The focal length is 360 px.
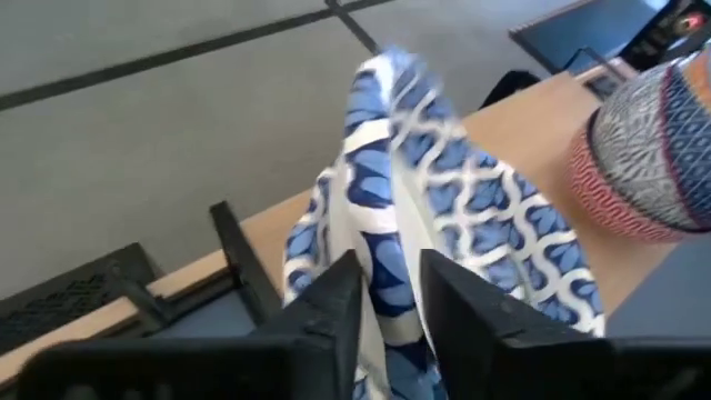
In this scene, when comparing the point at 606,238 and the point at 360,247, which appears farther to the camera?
the point at 606,238

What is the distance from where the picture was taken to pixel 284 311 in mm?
68

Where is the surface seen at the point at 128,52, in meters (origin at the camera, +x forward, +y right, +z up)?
(1.416, -0.916, 0.599)

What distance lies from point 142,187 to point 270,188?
407 mm

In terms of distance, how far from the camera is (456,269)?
9.0 centimetres

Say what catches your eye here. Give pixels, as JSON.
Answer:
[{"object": "patterned bowl", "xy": [417, 222]}]

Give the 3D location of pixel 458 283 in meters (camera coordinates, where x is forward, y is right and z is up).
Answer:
(0.080, 0.022, -0.018)

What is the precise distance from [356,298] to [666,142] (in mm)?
239

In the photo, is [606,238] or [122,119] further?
[122,119]

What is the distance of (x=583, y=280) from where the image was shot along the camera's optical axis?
212mm

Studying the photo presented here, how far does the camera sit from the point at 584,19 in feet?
7.662

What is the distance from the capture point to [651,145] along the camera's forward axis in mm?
223

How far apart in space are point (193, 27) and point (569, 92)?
1.643 m

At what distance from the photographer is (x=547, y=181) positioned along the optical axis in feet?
1.023

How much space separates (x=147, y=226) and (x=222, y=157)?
1.104ft

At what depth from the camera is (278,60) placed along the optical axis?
1560 millimetres

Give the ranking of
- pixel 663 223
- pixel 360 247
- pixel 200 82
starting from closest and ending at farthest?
pixel 360 247
pixel 663 223
pixel 200 82

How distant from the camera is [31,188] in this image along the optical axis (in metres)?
1.093
